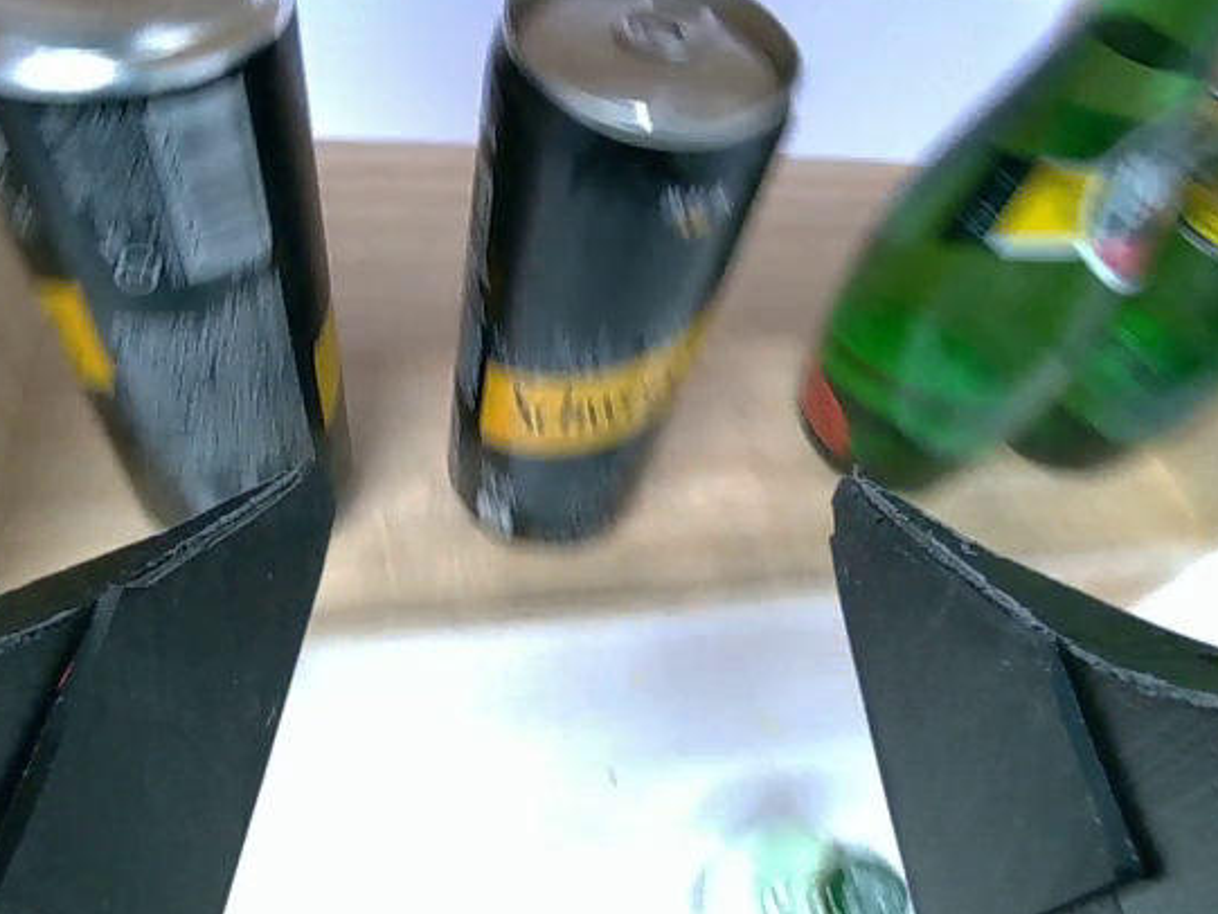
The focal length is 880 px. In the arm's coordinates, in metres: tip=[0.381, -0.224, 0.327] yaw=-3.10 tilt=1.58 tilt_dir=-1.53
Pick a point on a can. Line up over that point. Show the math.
Can: pixel (640, 77)
Going straight down, the gripper lands at: (464, 875)
Gap right in the picture ~ 0.001 m
Gap up in the picture ~ 0.052 m
Picture right, in the arm's axes = (cos(yaw), sin(yaw)) = (cos(-3.10), sin(-3.10)) = (-0.999, -0.042)
Picture up, in the arm's axes = (-sin(yaw), cos(yaw)) = (0.042, -0.999)
Move = gap right * picture right + gap up * picture up = 0.001 * (-0.999, -0.042) + 0.052 * (0.042, -0.999) = (0.001, -0.052) m
Target = tip + move = (0.381, -0.224) + (0.001, -0.052) = (0.382, -0.276) m
Length of the move = sqrt(0.001**2 + (-0.052)**2) = 0.052 m
Lined up to begin with (within 0.02 m)? 0.052 >= 0.02, so no
